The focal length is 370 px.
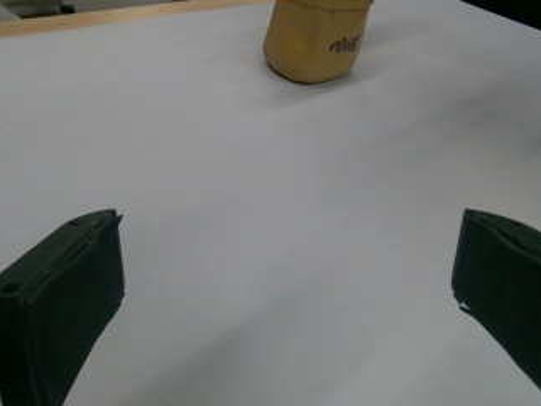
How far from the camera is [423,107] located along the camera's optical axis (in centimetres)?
31.2

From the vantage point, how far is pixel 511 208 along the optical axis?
0.23 metres

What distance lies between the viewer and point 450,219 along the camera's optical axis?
219 millimetres

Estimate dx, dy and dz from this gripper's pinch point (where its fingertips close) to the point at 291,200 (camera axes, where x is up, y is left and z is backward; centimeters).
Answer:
(0.9, -0.9, -9.7)

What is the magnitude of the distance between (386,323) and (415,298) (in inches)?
0.88

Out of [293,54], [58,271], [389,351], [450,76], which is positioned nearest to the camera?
[58,271]

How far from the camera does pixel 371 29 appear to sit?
43.2 cm

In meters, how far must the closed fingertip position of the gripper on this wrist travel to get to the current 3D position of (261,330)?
0.06

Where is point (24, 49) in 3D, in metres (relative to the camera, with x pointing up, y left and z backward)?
(0.128, 0.205, -0.292)

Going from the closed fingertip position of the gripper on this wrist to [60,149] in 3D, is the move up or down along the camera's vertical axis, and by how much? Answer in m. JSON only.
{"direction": "up", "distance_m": 0.039}

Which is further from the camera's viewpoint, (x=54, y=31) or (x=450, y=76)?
(x=450, y=76)

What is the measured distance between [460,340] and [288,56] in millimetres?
234

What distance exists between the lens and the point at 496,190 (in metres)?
0.25

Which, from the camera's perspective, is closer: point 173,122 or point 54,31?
point 173,122

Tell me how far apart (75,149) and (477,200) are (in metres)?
0.25

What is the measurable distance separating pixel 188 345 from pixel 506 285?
0.11 m

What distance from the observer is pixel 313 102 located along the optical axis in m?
0.29

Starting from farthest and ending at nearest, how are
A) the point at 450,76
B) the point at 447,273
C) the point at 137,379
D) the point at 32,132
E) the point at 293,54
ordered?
the point at 450,76 > the point at 293,54 > the point at 32,132 > the point at 447,273 > the point at 137,379

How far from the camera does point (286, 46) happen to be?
0.30 meters

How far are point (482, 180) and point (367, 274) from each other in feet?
0.42

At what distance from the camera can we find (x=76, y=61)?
0.29 meters

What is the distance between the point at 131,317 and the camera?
0.15 m

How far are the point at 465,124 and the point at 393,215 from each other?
0.14m

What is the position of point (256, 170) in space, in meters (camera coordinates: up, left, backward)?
(0.020, 0.009, -0.224)

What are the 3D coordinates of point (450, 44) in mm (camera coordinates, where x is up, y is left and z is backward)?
(181, -205, -431)

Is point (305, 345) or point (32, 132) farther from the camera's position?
point (32, 132)

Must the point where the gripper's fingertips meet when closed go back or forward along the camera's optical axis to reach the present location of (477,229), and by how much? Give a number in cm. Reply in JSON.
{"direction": "back", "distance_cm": 2.7}
